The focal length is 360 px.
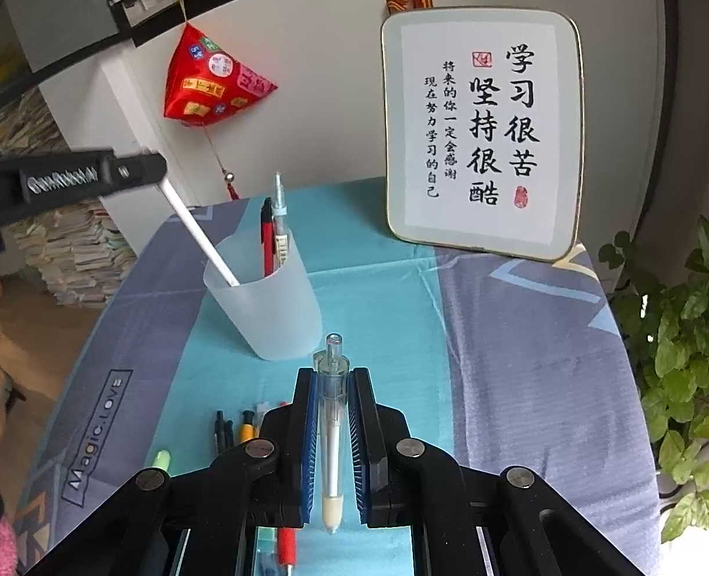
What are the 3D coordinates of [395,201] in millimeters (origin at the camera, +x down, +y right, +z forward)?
(-89, 43, 360)

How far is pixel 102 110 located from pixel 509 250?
0.790 m

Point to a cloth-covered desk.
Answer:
(509, 354)

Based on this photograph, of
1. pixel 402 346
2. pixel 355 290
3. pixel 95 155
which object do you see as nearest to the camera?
pixel 95 155

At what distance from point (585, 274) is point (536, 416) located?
15.4 cm

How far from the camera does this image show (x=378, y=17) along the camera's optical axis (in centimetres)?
46.9

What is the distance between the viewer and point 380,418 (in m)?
0.092

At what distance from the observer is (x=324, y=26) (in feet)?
1.595

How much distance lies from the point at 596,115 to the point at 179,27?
0.808 meters

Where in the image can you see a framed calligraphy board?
(481, 133)

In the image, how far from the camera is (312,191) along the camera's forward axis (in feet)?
1.621

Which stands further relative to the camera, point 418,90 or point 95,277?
point 95,277

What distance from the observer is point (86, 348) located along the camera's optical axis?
0.362 metres

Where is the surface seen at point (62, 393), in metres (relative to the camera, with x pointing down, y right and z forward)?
(0.130, -0.352, 0.317)

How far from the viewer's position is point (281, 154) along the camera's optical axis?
0.684m

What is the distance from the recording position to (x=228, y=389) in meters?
0.291

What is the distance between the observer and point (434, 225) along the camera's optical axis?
351 millimetres

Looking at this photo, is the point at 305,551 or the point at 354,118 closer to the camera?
the point at 305,551

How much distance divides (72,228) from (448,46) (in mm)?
1280
